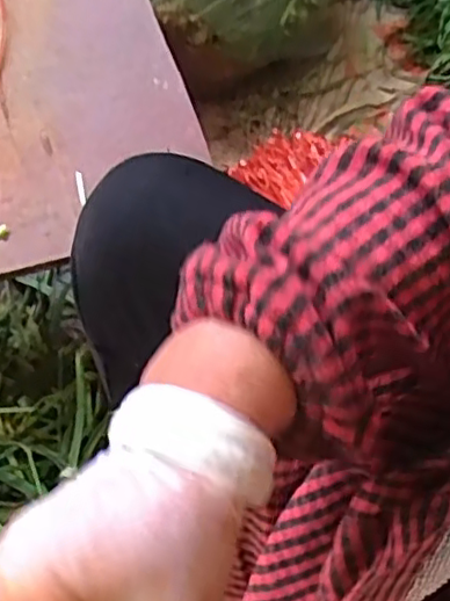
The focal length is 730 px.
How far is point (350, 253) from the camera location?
10.95 inches

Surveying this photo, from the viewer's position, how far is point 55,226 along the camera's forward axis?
1.872ft

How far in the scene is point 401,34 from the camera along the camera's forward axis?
110.0cm

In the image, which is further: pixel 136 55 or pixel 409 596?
pixel 136 55

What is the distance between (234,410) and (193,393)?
0.016 meters

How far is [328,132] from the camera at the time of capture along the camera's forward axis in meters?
1.017

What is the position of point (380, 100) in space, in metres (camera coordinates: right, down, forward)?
(0.223, -0.286, 1.046)

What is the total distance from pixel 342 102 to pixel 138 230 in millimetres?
683

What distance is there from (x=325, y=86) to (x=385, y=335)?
0.833m

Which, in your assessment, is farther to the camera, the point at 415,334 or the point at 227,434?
the point at 415,334

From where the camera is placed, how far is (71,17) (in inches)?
26.30

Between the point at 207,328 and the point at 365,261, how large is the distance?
66mm

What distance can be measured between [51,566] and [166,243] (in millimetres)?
242

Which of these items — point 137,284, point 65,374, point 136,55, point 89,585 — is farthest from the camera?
point 65,374

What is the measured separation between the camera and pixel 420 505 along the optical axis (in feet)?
1.162

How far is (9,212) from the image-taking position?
57.3 cm

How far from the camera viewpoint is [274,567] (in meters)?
0.434

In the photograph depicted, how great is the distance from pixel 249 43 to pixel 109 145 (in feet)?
1.363

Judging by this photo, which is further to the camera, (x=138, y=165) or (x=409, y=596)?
(x=138, y=165)

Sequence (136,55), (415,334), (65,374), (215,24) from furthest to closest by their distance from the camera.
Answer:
(215,24) → (65,374) → (136,55) → (415,334)

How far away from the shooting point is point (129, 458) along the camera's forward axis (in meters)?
0.249

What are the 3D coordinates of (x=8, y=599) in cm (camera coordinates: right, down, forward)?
(-6.6, 9.2, 22.2)

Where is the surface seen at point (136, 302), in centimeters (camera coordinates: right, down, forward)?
(-5.3, 0.1, 44.0)
